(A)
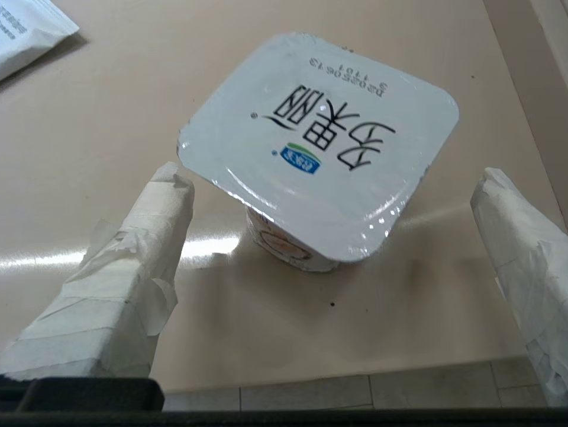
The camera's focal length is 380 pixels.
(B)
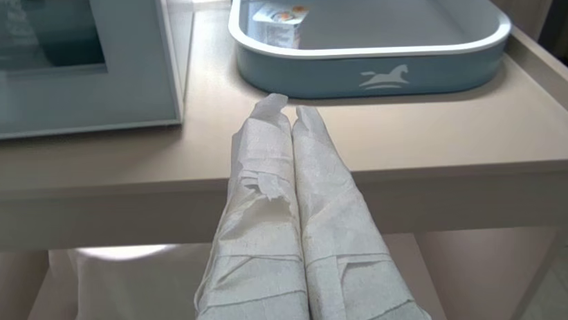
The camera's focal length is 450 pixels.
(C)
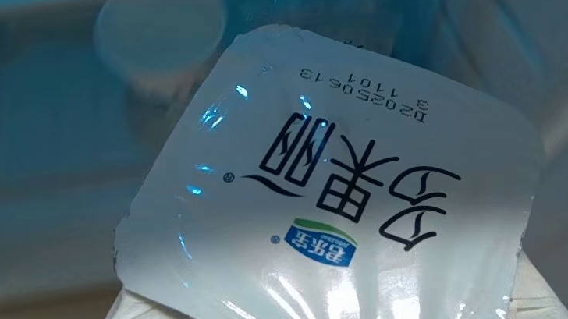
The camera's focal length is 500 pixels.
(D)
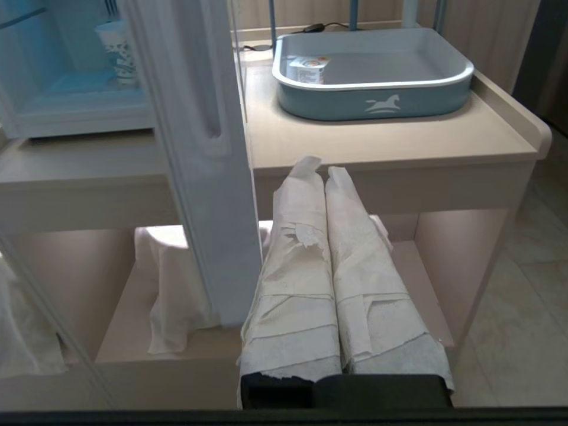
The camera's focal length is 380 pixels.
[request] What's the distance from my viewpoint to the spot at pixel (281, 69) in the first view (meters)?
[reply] 0.114
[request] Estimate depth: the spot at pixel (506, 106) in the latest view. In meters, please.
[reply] 0.614
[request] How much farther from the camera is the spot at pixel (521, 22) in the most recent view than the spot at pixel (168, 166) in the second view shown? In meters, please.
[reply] 0.625
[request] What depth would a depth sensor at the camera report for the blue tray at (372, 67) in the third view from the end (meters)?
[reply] 0.520
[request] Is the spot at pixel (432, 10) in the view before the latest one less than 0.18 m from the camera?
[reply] Nope.
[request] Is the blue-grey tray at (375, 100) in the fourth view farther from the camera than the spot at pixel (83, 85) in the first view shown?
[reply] Yep.
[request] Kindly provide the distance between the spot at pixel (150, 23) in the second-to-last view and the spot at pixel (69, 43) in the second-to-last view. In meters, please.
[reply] 0.148
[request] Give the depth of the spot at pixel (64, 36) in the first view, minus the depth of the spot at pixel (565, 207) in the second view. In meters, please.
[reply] -0.334
